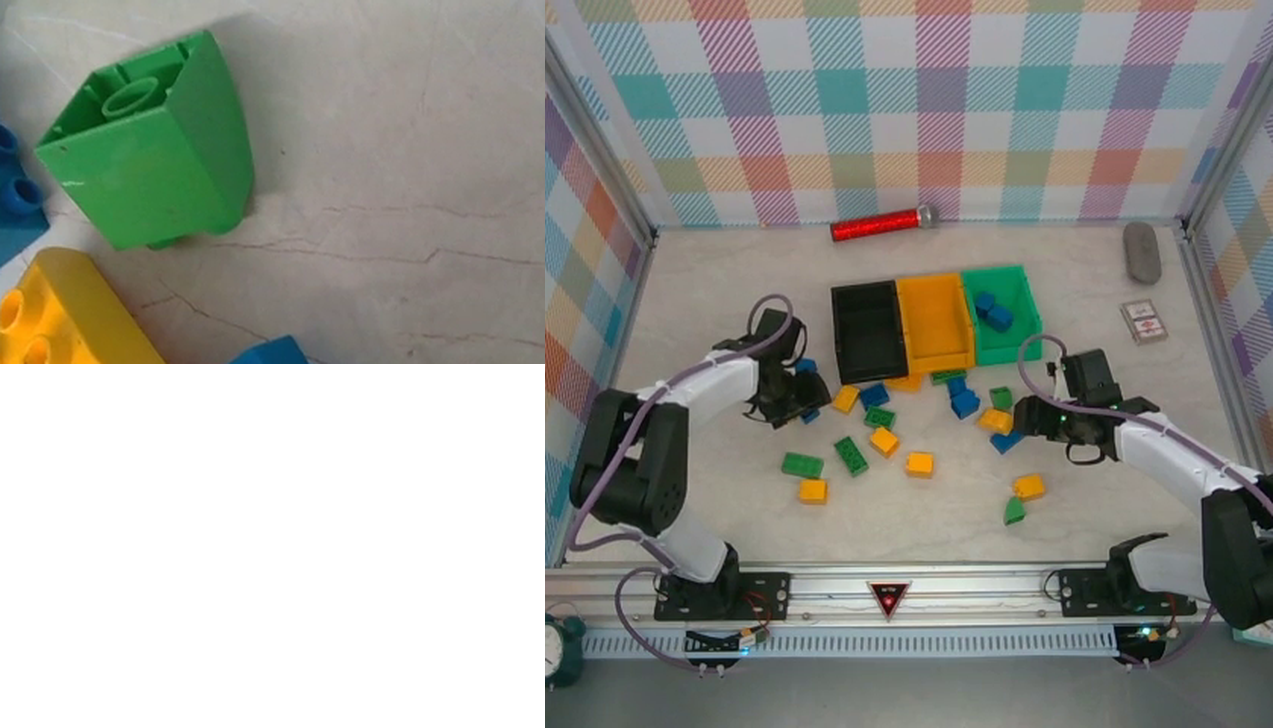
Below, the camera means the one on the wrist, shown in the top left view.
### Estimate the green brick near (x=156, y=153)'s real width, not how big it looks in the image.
Around 40 mm

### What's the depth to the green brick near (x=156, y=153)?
Around 117 mm

